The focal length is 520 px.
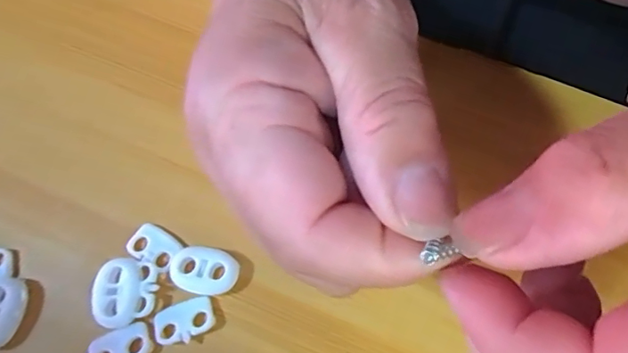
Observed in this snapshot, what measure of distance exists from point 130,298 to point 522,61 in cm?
16.1

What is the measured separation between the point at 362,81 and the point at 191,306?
106 mm

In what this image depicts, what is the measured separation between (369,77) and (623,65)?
11.7 centimetres

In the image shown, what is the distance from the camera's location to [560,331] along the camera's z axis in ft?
0.290

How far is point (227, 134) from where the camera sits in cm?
11.4

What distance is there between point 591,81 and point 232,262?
0.146 metres

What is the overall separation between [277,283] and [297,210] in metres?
0.082

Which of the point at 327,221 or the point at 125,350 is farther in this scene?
the point at 125,350

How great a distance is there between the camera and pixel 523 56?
18.5 cm

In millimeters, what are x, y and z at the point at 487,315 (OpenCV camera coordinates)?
(35, 27, 99)

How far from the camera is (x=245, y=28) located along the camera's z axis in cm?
12.1

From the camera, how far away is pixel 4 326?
0.187 m

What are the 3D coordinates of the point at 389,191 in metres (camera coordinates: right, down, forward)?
(0.017, 0.003, 0.110)

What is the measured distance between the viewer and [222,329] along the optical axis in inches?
7.12

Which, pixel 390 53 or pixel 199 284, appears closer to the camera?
pixel 390 53

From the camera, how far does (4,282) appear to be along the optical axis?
19.0 centimetres

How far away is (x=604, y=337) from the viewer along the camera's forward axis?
0.083 metres

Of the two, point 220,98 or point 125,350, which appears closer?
point 220,98

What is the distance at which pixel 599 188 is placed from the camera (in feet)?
0.286

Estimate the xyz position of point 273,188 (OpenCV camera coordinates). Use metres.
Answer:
(-0.008, 0.002, 0.109)
